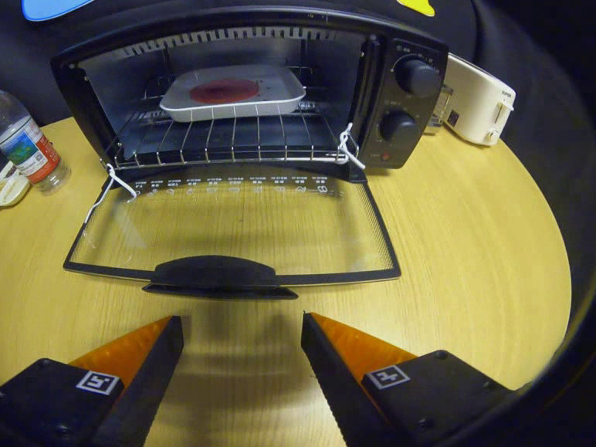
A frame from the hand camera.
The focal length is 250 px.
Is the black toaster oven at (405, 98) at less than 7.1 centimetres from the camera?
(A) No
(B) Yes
A
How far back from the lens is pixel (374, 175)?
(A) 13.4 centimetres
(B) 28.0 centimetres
B
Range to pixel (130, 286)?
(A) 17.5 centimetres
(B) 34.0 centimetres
A
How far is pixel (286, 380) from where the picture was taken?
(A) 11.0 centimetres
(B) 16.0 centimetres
B
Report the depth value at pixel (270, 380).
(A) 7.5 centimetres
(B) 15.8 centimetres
B
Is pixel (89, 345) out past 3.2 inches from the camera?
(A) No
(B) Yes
B
